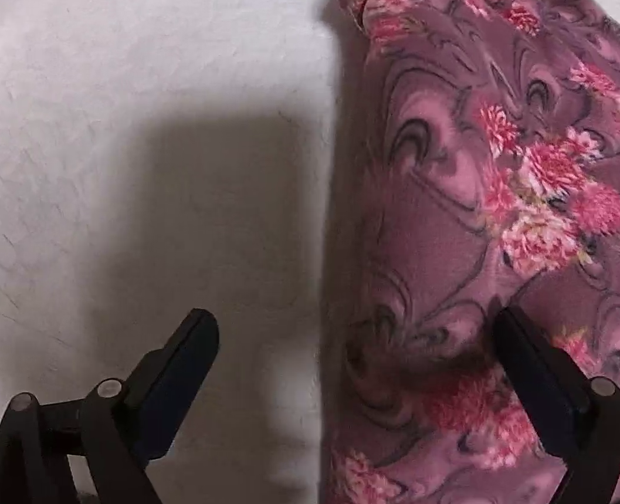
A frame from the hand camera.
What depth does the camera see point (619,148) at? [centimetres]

Approximately 11.0 centimetres

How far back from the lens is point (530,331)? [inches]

Approximately 3.3 inches

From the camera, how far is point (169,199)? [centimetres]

Approximately 14.7 centimetres

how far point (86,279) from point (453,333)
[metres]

Approximately 0.148 metres

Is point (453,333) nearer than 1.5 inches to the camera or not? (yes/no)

No

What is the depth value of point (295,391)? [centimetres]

Approximately 13.2 centimetres

